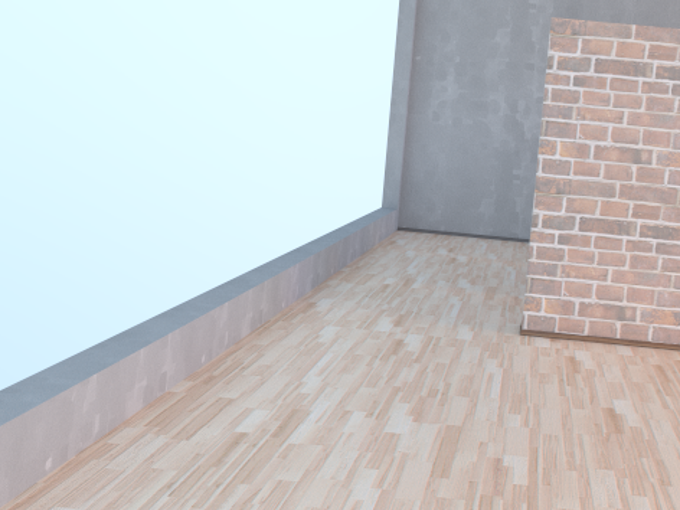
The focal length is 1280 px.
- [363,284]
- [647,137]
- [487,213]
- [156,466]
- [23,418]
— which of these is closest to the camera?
[23,418]

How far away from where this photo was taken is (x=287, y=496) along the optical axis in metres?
2.28

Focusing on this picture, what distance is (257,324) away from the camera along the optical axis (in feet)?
13.1

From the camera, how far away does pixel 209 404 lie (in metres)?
2.94

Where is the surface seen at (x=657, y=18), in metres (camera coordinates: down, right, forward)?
(-1.44, 1.92, 7.59)

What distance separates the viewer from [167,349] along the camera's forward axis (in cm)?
301

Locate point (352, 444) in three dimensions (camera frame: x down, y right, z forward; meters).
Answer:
(0.39, 0.03, 2.67)

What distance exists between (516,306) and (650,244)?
0.89 meters

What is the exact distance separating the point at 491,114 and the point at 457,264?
182cm

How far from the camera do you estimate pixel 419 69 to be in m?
7.84

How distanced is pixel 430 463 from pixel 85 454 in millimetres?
660

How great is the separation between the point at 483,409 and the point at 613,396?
457 mm

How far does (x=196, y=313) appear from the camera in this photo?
10.9ft

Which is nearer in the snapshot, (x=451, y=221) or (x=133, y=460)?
(x=133, y=460)

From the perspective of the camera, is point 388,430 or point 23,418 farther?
point 388,430

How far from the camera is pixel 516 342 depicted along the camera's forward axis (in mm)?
4092

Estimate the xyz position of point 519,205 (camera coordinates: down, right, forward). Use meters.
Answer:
(-0.31, 1.11, 7.82)

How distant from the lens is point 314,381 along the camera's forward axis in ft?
10.7

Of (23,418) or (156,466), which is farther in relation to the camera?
(156,466)

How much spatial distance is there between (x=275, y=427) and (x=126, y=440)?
1.10 ft

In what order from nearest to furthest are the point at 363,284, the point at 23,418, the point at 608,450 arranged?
the point at 23,418, the point at 608,450, the point at 363,284

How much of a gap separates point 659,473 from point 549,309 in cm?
165

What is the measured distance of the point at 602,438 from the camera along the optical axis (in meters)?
2.86
